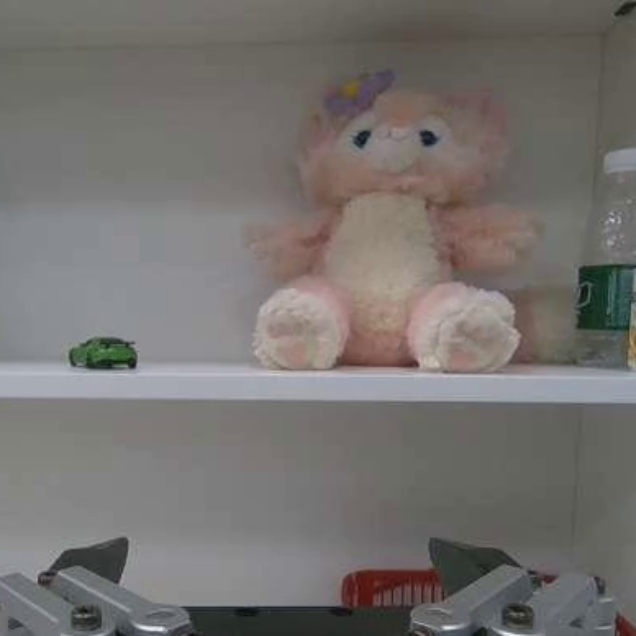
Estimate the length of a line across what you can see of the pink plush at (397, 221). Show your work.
Physical span: about 20.5 cm
Edge pixels: (292, 219), (535, 224)
Apparent span = sqrt((535 - 292)^2 + (224 - 219)^2) = 243 px
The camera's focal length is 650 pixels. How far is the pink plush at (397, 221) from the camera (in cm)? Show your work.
Depth = focal length * physical span / apparent span = 650 * 20.5 / 243 = 54.8 cm
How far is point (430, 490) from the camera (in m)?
0.70
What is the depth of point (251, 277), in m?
0.68
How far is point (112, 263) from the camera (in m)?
0.69
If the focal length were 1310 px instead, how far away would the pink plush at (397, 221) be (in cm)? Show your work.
Depth = focal length * physical span / apparent span = 1310 * 20.5 / 243 = 110.5 cm
